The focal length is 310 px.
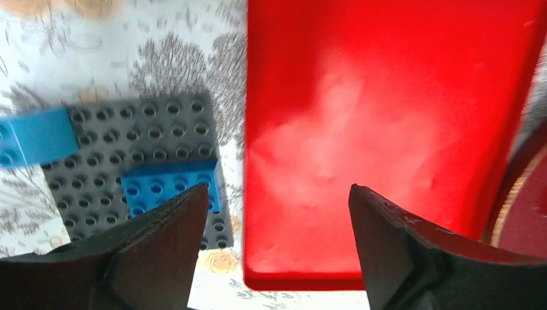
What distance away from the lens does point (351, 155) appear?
0.238m

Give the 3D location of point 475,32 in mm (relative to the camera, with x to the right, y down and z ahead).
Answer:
(139, -84, 206)

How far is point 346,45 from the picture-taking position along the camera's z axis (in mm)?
208

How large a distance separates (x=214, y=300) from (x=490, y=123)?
279mm

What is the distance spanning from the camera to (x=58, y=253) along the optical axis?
0.069 metres

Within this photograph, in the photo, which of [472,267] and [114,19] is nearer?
[472,267]

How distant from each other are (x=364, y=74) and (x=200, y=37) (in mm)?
115

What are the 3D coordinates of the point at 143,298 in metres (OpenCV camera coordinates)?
(-0.034, 0.037, 0.081)

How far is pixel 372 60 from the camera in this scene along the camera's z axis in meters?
0.212

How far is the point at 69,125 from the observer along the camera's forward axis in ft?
0.697

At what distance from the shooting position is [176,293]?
107 mm

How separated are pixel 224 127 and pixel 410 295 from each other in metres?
0.176

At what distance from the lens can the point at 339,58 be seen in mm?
211

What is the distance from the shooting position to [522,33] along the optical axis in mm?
207

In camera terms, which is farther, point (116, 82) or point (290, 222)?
point (290, 222)

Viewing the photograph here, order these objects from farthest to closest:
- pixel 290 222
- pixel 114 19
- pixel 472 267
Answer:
pixel 290 222, pixel 114 19, pixel 472 267

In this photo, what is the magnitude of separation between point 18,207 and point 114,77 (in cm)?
13.7

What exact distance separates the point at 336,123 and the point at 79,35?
0.183 meters

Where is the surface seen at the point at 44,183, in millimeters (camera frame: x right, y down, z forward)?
(-176, 22, 242)

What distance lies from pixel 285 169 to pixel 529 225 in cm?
22.2

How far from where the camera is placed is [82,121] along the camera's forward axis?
21.3 centimetres

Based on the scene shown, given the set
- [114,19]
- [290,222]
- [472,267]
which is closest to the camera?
[472,267]

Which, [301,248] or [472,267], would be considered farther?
[301,248]
